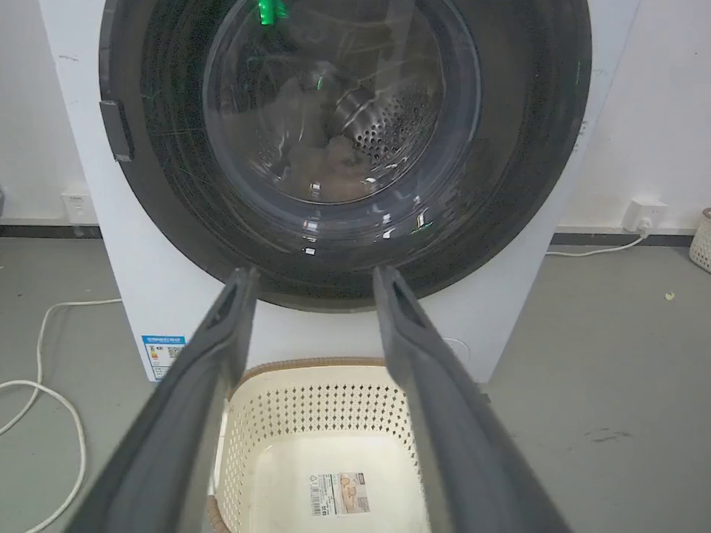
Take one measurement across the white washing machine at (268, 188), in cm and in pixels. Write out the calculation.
True size ≈ 59.0 cm
Edge pixels: (90, 188), (571, 188)
Size in pixels = 571 - 90 = 481 px
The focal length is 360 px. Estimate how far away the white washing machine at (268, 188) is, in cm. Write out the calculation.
Depth = focal length * true size / size in pixels = 360 * 59.0 / 481 = 44.2 cm
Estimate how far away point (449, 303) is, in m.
0.546
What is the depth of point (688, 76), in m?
0.868
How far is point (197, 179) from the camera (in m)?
0.418
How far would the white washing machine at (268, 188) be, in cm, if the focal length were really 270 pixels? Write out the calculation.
Depth = focal length * true size / size in pixels = 270 * 59.0 / 481 = 33.1 cm
